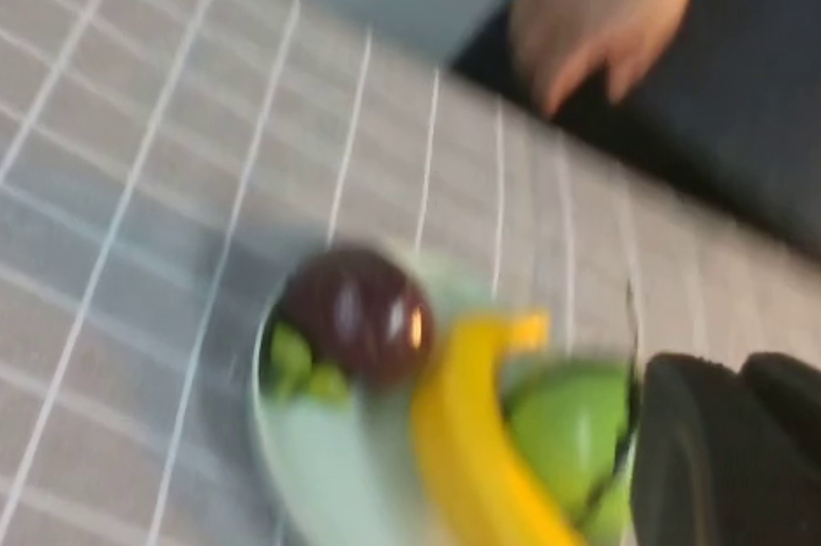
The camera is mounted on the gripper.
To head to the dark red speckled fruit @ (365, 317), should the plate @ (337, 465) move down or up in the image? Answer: Up
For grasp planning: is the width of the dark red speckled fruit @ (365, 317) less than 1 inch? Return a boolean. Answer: False
